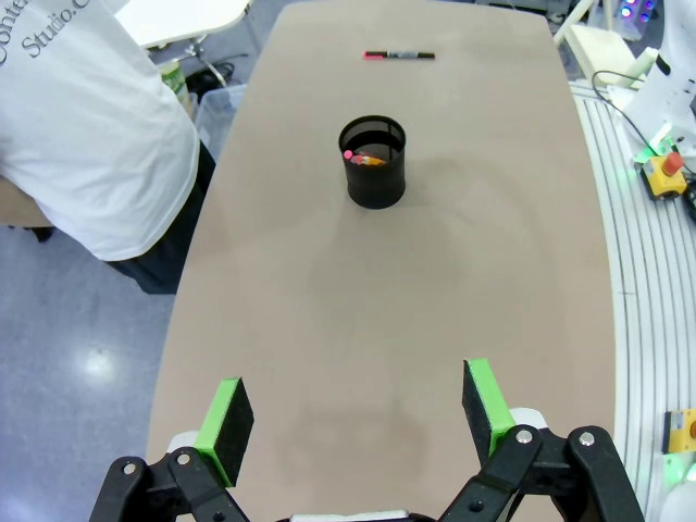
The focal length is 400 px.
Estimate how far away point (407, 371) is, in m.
0.455
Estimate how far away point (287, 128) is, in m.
0.613
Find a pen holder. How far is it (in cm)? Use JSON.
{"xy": [373, 140], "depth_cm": 50.5}
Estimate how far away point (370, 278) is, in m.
0.503
